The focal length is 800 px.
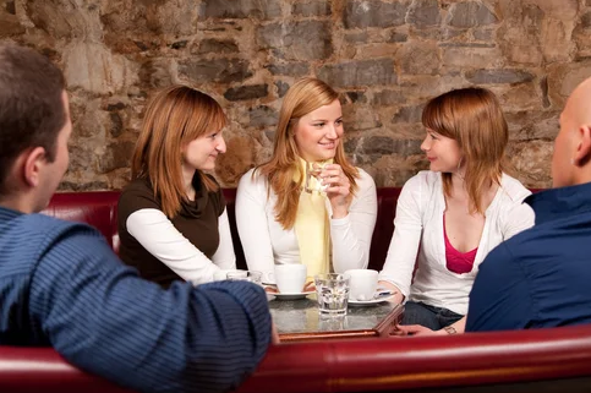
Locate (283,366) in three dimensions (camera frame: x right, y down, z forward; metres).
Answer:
(-0.02, 0.26, 1.24)

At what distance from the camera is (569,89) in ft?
14.0

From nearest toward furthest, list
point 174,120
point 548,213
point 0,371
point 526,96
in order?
1. point 0,371
2. point 548,213
3. point 174,120
4. point 526,96

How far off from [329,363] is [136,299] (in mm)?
314

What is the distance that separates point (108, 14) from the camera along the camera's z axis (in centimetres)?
461

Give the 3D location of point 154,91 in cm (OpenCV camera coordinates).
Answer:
(-82, -61, 463)

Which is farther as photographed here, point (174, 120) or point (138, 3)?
point (138, 3)

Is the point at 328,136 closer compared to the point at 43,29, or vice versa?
the point at 328,136

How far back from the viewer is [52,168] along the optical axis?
1.41 metres

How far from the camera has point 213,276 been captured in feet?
9.79

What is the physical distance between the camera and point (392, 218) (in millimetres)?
3999

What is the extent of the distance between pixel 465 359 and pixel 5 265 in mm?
729

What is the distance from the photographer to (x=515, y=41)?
4.29 m

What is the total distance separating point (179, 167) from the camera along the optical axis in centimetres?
324

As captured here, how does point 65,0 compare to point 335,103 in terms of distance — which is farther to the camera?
point 65,0

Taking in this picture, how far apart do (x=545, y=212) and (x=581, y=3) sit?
9.68 feet

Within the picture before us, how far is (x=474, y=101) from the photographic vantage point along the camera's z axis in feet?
10.5

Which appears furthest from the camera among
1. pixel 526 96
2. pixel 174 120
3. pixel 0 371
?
pixel 526 96

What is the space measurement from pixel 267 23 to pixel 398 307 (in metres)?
2.48

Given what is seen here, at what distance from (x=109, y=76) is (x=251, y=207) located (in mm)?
1710

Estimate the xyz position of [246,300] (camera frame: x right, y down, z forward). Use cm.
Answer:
(-8, 17, 130)

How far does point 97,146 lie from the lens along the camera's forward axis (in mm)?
4730

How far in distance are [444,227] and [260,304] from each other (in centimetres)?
197
